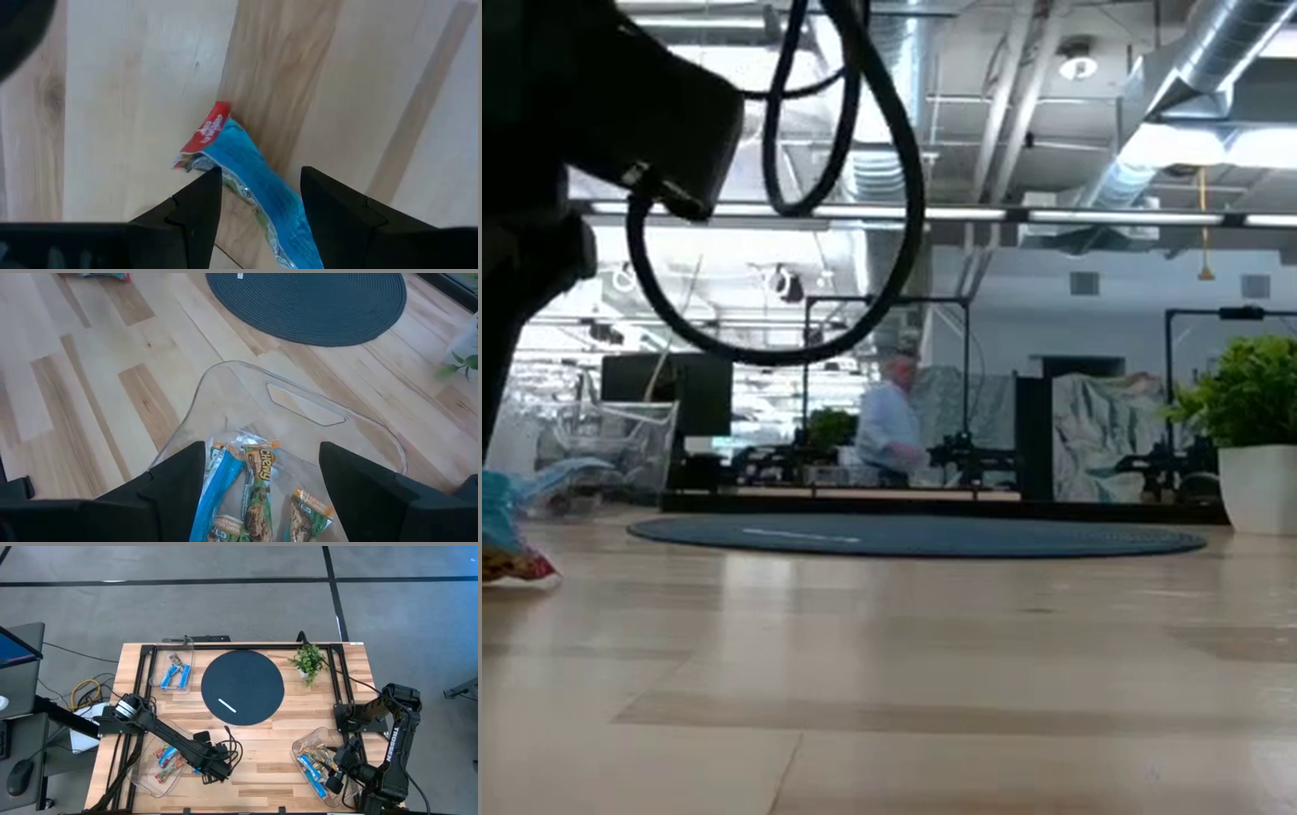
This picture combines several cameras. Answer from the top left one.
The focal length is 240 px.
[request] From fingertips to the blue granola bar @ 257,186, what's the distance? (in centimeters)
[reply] about 0.9 centimeters
